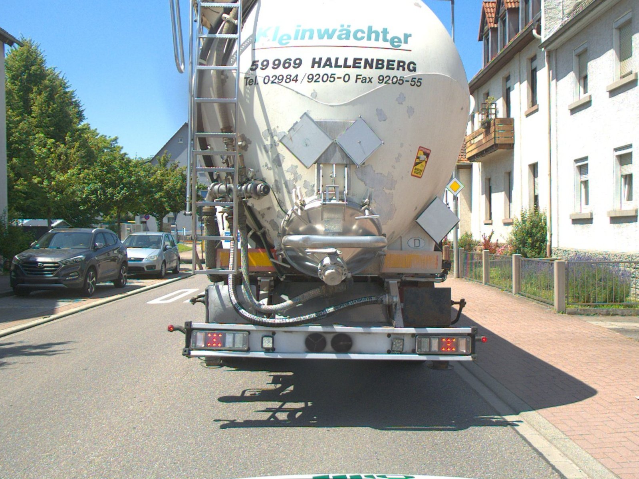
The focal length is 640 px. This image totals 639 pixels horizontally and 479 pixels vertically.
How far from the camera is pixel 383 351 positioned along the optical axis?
16.9 ft

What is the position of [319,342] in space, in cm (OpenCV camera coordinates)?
(0, 78, 512)

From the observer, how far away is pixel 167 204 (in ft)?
109

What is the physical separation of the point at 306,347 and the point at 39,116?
136 ft

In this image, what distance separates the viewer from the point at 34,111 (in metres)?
41.4

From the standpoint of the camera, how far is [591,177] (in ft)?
55.8

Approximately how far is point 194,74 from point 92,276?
12202 millimetres

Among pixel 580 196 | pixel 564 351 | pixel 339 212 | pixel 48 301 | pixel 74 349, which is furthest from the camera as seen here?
pixel 580 196

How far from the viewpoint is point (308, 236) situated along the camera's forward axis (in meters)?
4.84

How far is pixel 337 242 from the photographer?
16.1 ft

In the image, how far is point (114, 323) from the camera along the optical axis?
1163 cm

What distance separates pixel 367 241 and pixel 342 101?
1.13m

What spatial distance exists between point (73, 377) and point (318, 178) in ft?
12.4

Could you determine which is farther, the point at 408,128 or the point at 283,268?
the point at 283,268

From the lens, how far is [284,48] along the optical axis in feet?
17.2

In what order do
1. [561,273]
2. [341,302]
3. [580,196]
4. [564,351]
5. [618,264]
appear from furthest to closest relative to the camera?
[580,196], [618,264], [561,273], [564,351], [341,302]

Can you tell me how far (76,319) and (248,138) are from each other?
28.1 ft

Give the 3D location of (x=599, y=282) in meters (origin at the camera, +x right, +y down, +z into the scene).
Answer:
(5.57, 0.81, 12.74)

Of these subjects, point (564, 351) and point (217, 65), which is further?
point (564, 351)

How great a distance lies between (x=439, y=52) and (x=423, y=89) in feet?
1.22

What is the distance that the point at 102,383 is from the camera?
22.4 ft

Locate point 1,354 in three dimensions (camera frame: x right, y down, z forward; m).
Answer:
(-4.31, 1.49, 8.84)
